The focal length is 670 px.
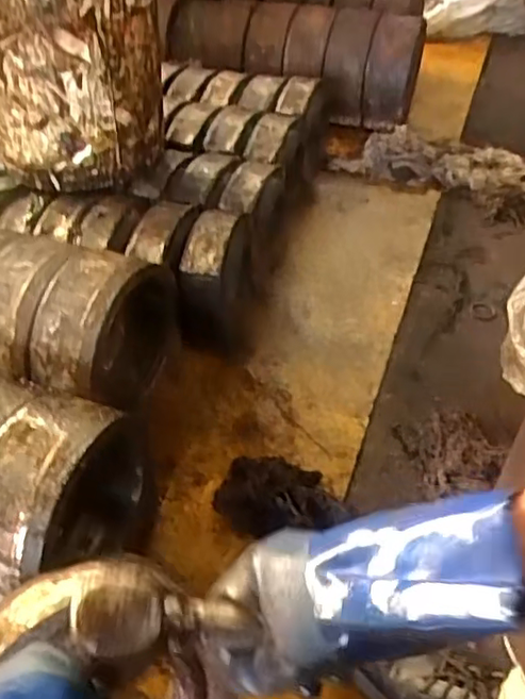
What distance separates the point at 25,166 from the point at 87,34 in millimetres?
228

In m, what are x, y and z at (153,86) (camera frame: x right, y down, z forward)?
(-0.160, -0.385, 0.985)

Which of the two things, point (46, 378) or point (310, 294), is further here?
point (310, 294)

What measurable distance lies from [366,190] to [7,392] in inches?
36.64

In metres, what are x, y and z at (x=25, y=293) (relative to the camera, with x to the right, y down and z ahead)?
(-0.284, -0.067, 0.786)

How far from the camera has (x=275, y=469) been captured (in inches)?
32.38

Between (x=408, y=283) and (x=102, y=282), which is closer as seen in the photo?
(x=102, y=282)

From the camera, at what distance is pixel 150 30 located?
0.933 meters

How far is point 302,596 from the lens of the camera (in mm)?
356

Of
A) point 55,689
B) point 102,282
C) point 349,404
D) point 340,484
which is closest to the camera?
point 55,689

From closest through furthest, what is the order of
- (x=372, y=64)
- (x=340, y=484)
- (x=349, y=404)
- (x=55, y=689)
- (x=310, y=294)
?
(x=55, y=689)
(x=340, y=484)
(x=349, y=404)
(x=310, y=294)
(x=372, y=64)

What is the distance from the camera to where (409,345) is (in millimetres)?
1047

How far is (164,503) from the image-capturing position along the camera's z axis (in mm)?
852

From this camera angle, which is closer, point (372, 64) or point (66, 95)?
point (66, 95)

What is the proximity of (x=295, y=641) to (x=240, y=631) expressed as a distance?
3.7 cm

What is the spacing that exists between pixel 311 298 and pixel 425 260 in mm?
249

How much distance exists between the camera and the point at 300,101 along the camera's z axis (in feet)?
4.257

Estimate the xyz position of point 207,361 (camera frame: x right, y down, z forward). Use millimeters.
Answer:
(-83, 18, 994)

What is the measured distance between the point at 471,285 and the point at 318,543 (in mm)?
883

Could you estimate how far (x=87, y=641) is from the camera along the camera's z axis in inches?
12.64

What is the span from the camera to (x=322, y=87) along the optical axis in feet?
4.598

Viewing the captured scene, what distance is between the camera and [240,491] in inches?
32.12

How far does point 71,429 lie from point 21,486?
7.2cm
